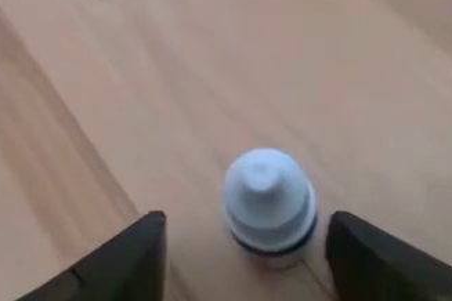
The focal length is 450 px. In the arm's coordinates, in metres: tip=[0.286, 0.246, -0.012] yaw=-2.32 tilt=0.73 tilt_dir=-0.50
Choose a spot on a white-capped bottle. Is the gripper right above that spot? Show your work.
White-capped bottle: at (266, 209)
Where the gripper would land: (257, 224)
Offset right in the picture ≈ 0.005 m
Offset up in the picture ≈ -0.001 m
Picture right, in the arm's axes = (cos(yaw), sin(yaw)) = (cos(-2.32), sin(-2.32)) = (-0.681, -0.732)
Picture up, in the arm's axes = (-sin(yaw), cos(yaw)) = (0.732, -0.681)
Move = offset right × picture right + offset up × picture up = 0.005 × (-0.681, -0.732) + (-0.001) × (0.732, -0.681) = (-0.004, -0.003) m
New position = tip + move = (0.286, 0.246) + (-0.004, -0.003) = (0.282, 0.243) m
Length of the move = √((-0.004)² + (-0.003)²) = 0.005 m
Lined up (within 0.02 m)? 0.005 < 0.02, so yes
